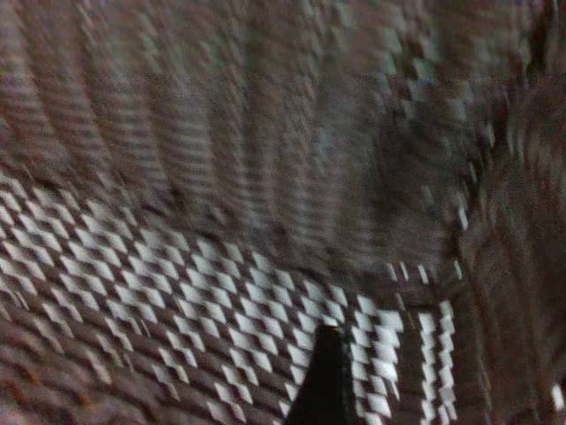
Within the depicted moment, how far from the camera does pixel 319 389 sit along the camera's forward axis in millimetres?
97

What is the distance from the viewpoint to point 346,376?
0.10m

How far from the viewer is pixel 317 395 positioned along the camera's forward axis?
0.10m
